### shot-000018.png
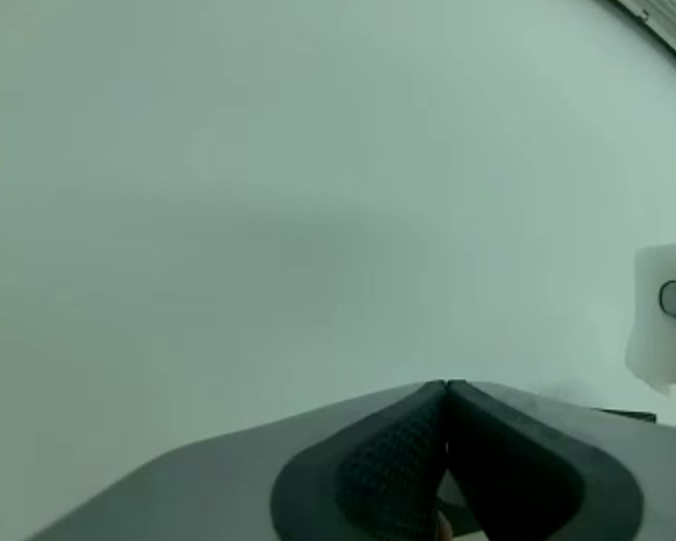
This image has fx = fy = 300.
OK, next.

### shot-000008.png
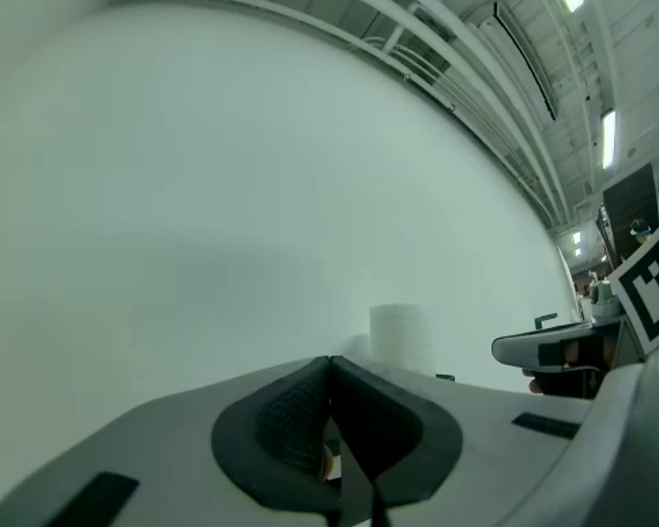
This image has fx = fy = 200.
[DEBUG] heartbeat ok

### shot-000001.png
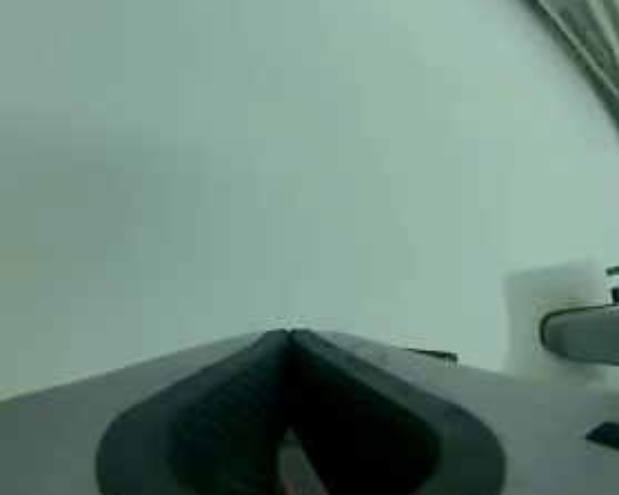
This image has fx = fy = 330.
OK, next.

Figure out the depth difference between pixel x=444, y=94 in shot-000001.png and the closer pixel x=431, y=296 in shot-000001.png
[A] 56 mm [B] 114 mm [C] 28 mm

[B]

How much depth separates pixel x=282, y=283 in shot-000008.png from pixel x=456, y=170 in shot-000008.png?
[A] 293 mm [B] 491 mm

[B]

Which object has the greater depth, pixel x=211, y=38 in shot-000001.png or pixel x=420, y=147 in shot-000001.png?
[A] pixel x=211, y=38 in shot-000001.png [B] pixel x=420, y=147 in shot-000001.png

[B]

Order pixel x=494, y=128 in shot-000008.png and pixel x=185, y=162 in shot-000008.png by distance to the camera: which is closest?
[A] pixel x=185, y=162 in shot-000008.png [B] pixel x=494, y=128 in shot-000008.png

[A]

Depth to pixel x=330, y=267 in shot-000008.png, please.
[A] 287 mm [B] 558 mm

[A]

